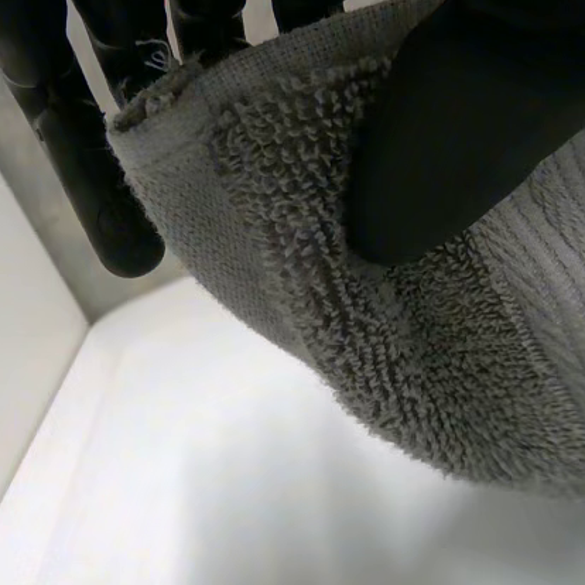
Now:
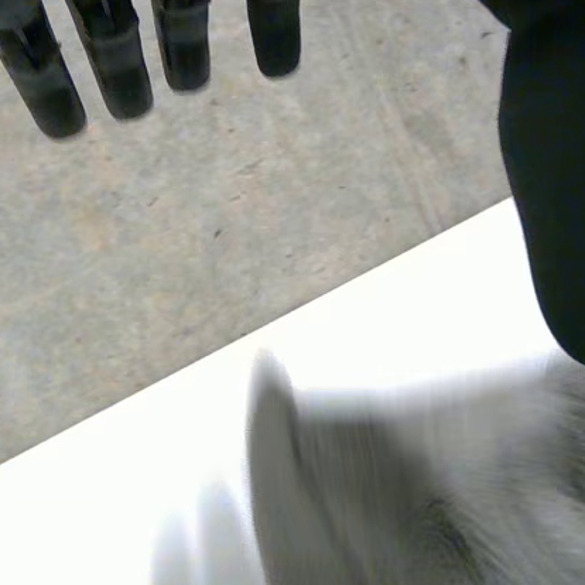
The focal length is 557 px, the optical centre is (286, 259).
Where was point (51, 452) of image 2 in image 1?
[191, 285]
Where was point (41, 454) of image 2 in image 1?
[184, 286]
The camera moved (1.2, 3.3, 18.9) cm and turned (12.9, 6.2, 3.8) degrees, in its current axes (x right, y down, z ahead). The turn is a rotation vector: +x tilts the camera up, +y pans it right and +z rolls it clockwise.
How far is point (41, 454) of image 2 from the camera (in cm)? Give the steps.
Same point in image 1: (184, 286)
Lens distortion: small
Corrected for the turn = (184, 286) rotated by (-12.9, -6.2, -3.8) degrees = (121, 427)
Parallax in x = 121 − 41 = 80 px
Pixels from centre = 121 − 286 = -165 px
Depth = (focal length × move right − pixels from centre × move ahead) ÷ parallax = (557 × 1.2 − (-165) × 18.9) ÷ 80 = (668.4 − (-3118.5)) ÷ 80 = 3786.9 ÷ 80 = 47.3 cm
